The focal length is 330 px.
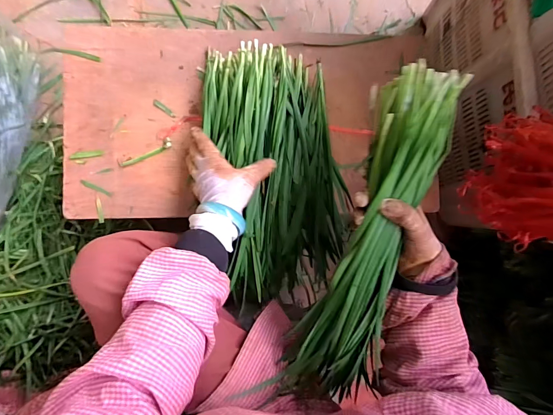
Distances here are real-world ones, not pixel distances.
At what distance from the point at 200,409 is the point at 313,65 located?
0.487m

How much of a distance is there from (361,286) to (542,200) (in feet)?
0.725

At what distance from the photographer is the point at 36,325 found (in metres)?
0.643

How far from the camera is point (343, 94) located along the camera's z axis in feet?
1.776

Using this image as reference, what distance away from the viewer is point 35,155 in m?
0.703

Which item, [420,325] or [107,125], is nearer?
[420,325]

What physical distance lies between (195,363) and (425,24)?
919 millimetres

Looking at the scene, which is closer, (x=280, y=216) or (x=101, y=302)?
(x=101, y=302)

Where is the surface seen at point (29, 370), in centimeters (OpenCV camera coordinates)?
(-47.0, 31.1, 62.6)

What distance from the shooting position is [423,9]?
2.788ft

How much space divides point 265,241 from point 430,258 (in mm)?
225

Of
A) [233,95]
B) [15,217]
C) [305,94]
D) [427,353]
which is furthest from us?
[15,217]

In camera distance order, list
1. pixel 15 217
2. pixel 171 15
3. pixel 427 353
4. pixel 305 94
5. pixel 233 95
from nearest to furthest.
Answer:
1. pixel 427 353
2. pixel 233 95
3. pixel 305 94
4. pixel 15 217
5. pixel 171 15

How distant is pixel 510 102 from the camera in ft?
1.849

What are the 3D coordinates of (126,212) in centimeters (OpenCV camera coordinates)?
(-22.5, 0.8, 49.2)

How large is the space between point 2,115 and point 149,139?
28.8cm

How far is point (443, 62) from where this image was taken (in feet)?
2.445

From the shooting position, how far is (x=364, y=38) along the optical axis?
54.9 cm

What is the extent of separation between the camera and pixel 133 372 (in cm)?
27.0

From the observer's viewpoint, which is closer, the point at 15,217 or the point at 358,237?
the point at 358,237

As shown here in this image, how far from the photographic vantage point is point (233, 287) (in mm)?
486

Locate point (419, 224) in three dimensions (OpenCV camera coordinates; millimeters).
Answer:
(147, 18, 341)

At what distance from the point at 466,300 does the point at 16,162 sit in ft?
3.164
